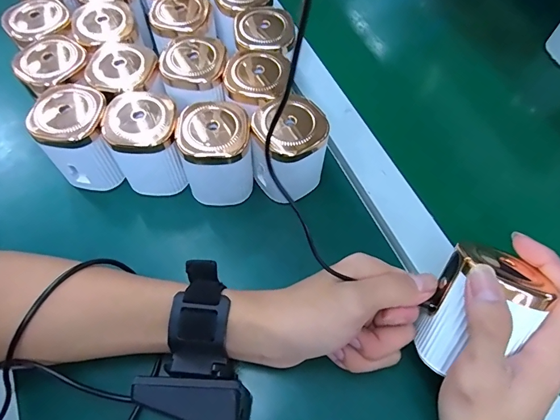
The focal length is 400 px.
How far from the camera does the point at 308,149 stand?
296mm

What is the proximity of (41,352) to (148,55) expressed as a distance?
247 mm

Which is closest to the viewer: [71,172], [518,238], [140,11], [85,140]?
[518,238]

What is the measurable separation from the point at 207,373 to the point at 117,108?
20.7 centimetres

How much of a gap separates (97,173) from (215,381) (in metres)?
0.204

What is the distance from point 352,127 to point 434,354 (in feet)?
0.738

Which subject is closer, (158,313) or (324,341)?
(324,341)

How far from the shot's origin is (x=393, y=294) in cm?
23.7

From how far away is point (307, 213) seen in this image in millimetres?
354

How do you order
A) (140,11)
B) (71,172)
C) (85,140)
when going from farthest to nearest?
(140,11)
(71,172)
(85,140)

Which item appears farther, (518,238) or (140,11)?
(140,11)

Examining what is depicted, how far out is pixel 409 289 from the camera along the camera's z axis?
0.244m

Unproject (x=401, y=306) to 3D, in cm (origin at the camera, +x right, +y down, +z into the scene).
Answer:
(7.4, 5.8, 24.1)

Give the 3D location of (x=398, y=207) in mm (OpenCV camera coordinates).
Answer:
(104, -2, 351)

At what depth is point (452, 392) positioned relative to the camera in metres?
0.219

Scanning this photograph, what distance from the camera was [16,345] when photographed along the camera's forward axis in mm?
249

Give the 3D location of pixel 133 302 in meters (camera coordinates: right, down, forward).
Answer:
(-0.092, 0.058, 0.251)

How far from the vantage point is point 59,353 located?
0.261m

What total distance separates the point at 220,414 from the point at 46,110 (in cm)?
26.3

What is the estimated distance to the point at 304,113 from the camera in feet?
1.011

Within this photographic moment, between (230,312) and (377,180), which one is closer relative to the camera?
(230,312)

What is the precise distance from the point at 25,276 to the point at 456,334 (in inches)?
11.07

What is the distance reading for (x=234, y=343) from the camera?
0.801 feet
